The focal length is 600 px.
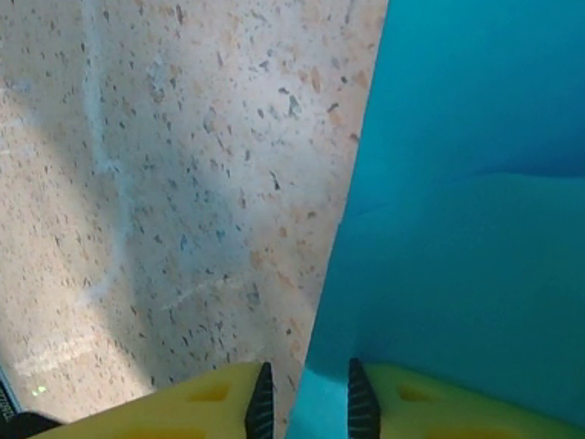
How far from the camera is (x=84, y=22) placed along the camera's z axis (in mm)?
150

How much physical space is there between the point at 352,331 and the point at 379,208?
22 millimetres

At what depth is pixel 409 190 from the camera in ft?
0.256

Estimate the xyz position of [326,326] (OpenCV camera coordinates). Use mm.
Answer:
(6, 17, 100)

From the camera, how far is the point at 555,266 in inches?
2.55

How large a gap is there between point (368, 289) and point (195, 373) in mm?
81

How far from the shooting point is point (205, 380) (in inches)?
3.32

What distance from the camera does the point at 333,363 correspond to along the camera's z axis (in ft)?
0.332

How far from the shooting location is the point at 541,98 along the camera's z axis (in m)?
0.061

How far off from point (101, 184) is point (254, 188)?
0.078 metres

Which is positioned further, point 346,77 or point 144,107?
point 144,107

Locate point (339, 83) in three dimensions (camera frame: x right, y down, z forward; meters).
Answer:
(0.007, -0.020, 0.085)

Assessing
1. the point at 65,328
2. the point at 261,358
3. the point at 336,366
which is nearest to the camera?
the point at 336,366

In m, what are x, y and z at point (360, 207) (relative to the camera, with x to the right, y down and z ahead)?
(0.010, -0.002, 0.086)

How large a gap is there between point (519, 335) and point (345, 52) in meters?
0.043

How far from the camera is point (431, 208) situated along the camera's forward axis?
0.076 meters

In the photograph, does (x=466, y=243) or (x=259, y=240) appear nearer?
(x=466, y=243)

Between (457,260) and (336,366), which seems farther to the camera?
(336,366)

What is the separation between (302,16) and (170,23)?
4.1cm

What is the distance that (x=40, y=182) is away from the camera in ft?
0.726

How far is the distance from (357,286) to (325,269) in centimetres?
1.0

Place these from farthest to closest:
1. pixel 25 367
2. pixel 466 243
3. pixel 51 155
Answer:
pixel 25 367 > pixel 51 155 > pixel 466 243

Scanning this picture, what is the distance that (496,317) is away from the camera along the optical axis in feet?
0.239
